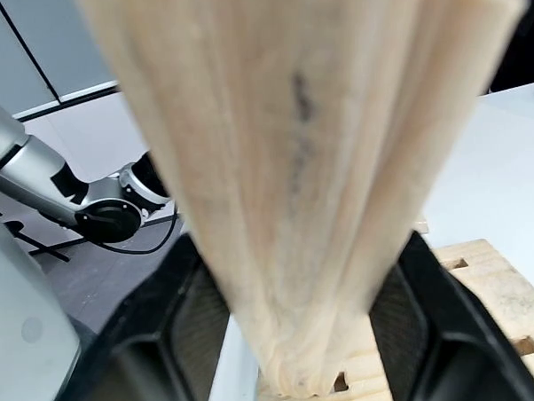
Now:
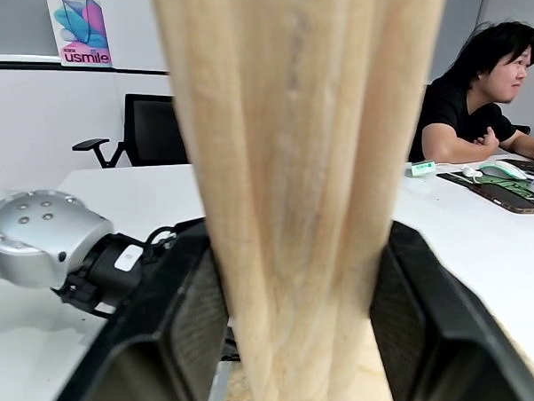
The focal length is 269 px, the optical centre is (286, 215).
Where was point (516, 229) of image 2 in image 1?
out of view
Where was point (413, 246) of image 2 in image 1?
on the gripper
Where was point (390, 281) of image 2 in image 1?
on the gripper
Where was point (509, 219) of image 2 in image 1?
out of view
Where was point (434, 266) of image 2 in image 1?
on the gripper
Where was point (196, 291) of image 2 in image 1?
on the gripper
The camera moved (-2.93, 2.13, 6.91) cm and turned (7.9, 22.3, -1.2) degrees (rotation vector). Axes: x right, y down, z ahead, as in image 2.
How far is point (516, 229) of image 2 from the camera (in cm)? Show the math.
Same point in image 1: out of view, so can't triangulate
Estimated depth ≈ 44.4 cm
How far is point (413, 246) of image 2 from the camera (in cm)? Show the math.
Same point in image 1: it moves with the camera, so can't triangulate
Estimated depth ≈ 6.7 cm
